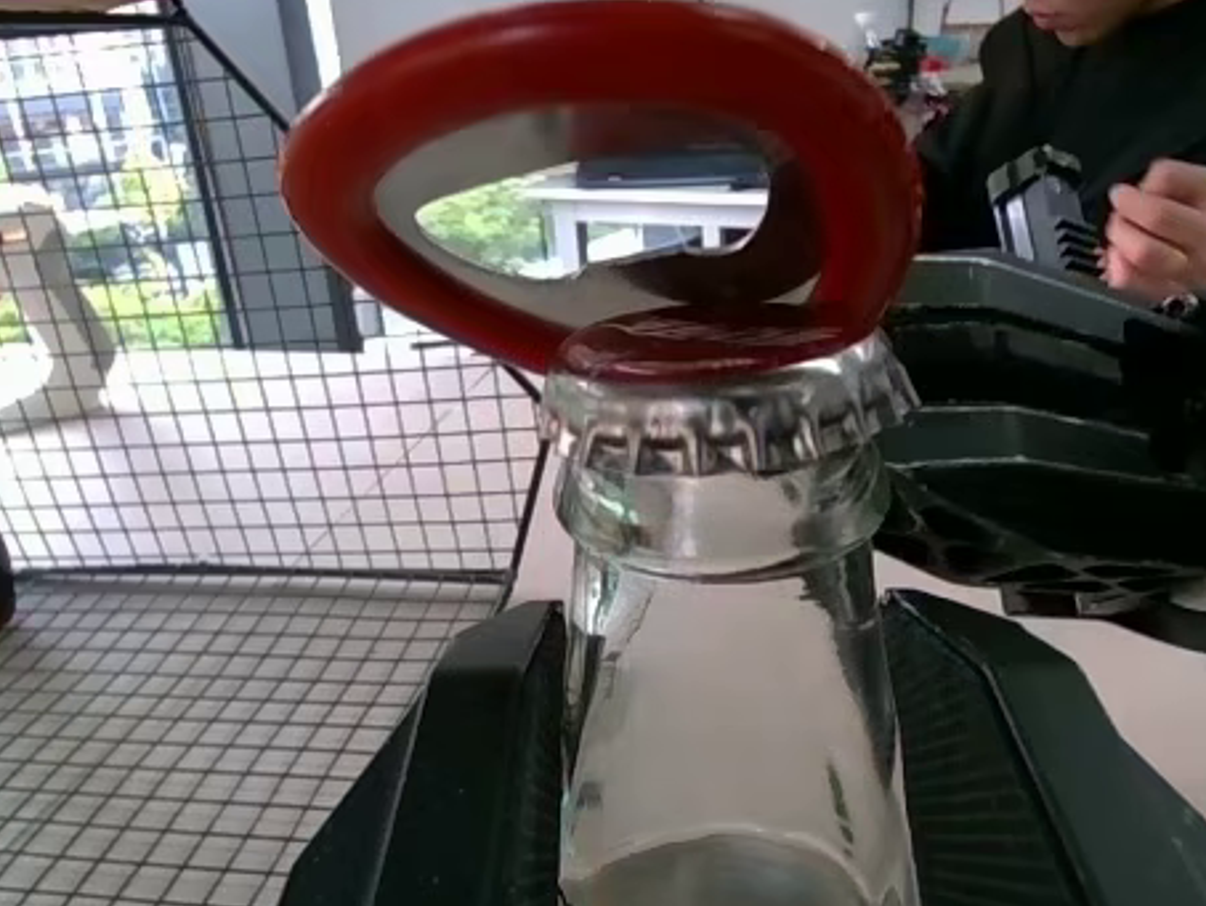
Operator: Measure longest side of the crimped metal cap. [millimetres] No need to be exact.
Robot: 31 millimeters
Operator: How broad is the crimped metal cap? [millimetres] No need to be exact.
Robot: 12 millimeters
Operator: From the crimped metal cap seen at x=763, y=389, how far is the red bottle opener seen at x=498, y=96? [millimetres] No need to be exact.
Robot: 31 millimeters
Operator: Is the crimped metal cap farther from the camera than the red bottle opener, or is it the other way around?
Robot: the crimped metal cap
